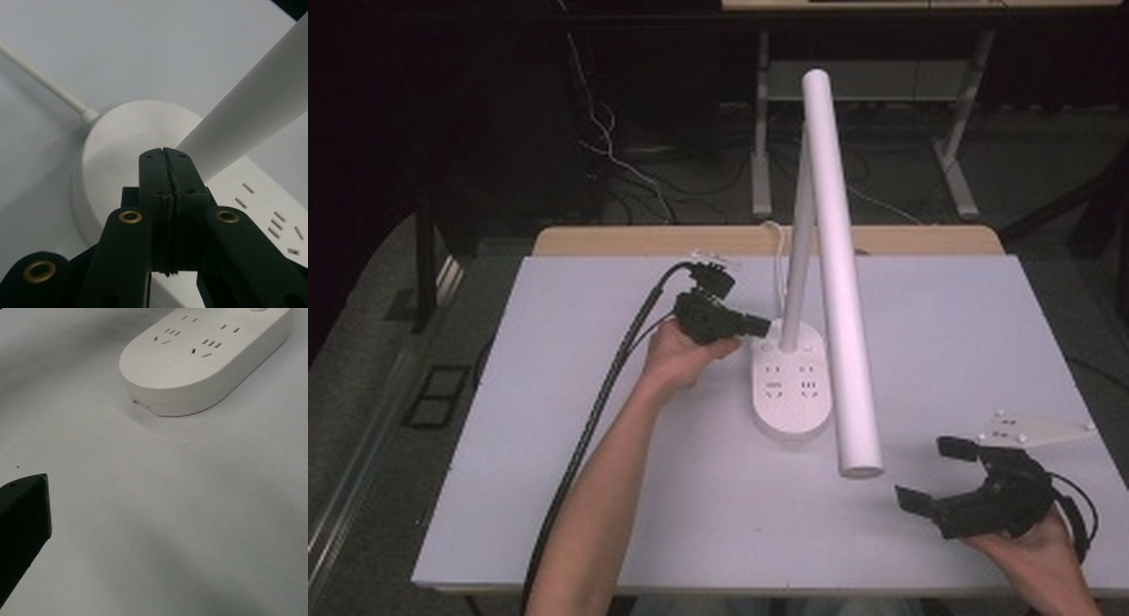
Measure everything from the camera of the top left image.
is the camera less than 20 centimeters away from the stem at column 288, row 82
yes

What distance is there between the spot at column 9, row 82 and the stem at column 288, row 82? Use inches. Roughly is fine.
6 inches

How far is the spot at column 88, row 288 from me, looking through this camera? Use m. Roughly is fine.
The spot at column 88, row 288 sits about 0.05 meters away.

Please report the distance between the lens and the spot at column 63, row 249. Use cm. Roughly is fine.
Roughly 13 centimeters from the viewpoint.

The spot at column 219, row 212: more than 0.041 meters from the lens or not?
yes

